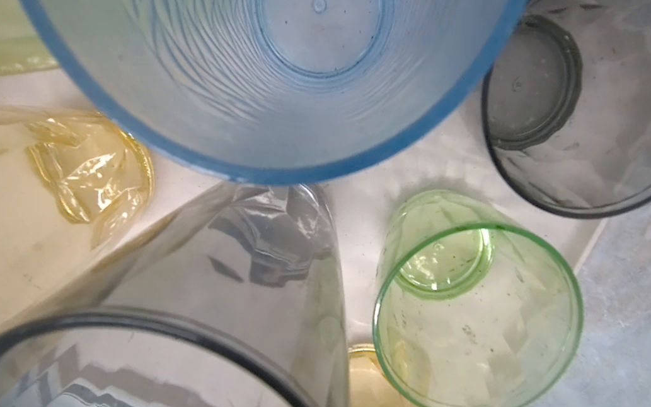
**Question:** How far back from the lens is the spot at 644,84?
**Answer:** About 0.150 meters

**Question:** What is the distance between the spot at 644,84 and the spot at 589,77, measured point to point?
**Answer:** About 0.040 meters

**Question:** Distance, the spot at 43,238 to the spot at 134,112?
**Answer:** About 0.094 meters

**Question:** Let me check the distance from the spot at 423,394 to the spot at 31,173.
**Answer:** About 0.159 meters

